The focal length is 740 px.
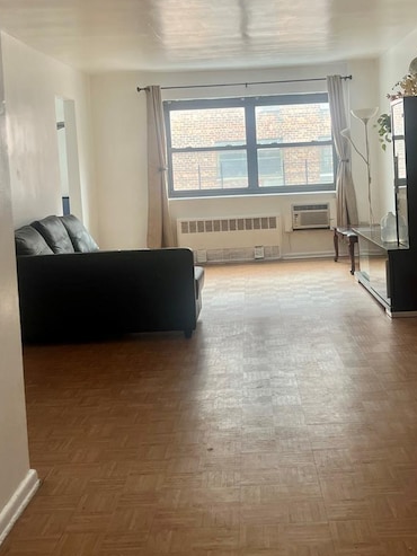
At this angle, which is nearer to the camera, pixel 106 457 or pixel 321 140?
pixel 106 457

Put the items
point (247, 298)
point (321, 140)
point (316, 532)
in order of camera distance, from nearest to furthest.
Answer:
point (316, 532)
point (247, 298)
point (321, 140)

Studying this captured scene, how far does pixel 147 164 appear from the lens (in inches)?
355

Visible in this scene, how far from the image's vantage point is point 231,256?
923 centimetres

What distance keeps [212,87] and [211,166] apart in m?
0.99

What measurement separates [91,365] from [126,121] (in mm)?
4924

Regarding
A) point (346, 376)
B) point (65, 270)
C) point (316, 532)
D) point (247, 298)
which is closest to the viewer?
point (316, 532)

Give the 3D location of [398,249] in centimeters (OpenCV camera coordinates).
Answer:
(143, -21, 547)

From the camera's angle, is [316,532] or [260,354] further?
[260,354]

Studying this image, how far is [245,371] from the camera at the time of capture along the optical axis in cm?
442

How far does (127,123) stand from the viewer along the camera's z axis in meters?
9.00

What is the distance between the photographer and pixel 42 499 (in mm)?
2914

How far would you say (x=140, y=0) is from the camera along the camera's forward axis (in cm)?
490

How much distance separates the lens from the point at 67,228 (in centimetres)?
649

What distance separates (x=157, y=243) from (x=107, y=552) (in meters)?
6.62

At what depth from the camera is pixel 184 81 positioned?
29.4 ft

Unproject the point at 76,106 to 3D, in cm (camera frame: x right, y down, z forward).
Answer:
(-148, -192, 816)

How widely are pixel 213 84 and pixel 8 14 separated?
406cm

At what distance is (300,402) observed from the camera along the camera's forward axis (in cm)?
383

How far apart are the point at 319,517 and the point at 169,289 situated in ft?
9.07

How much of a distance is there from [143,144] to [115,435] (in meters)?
6.03

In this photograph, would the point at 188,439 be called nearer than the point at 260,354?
Yes

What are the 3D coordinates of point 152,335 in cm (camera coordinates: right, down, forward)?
(-41, 42, 551)
